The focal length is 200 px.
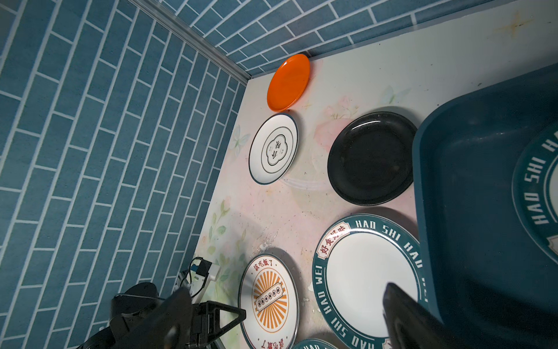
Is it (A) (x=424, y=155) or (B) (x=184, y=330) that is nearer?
(B) (x=184, y=330)

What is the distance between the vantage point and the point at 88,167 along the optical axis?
52.4 centimetres

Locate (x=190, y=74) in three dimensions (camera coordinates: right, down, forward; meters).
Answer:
(-0.307, -0.333, 0.647)

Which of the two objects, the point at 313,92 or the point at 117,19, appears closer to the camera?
the point at 313,92

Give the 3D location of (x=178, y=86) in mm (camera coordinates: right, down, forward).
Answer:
(-339, -288, 630)

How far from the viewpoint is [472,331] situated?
200 mm

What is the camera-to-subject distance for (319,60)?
48.5 centimetres

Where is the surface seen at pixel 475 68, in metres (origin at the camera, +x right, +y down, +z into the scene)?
(0.265, -0.148, 0.271)

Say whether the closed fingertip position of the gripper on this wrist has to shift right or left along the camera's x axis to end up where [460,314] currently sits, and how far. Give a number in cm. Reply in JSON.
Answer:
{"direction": "right", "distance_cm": 19.2}

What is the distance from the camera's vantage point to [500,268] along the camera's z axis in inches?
8.23

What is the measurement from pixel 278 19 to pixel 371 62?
240mm

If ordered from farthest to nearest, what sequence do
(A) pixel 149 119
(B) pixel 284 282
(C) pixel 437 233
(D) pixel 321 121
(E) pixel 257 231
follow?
1. (A) pixel 149 119
2. (E) pixel 257 231
3. (D) pixel 321 121
4. (B) pixel 284 282
5. (C) pixel 437 233

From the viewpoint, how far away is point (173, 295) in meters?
0.080

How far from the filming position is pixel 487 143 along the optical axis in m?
0.239

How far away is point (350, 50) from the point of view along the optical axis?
1.397 ft

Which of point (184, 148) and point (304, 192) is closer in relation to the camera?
point (304, 192)

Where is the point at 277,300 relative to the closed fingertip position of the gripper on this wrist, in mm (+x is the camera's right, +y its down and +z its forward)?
(-12, 176, 308)

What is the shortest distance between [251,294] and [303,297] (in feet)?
0.485

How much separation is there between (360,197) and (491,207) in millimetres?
149

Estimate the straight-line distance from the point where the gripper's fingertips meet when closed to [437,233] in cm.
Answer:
22.7

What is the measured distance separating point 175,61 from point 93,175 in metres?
0.388

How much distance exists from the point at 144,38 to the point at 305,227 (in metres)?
0.658

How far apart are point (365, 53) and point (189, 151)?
0.594 metres

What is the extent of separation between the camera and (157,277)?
2.266 ft

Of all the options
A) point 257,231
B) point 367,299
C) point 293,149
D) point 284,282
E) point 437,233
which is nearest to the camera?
point 437,233

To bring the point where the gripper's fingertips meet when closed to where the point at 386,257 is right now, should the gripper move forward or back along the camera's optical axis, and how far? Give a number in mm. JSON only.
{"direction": "forward", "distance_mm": 192}

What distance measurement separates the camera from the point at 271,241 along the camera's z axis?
0.459 meters
